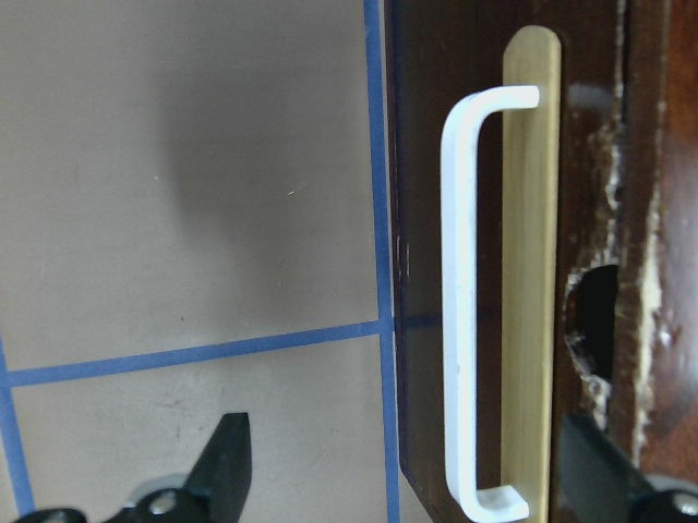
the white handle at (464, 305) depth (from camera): 18 cm
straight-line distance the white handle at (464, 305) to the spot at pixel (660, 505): 9 cm
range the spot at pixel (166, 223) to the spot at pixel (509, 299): 20 cm
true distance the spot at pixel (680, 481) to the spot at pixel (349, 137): 25 cm
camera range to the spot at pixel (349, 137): 32 cm
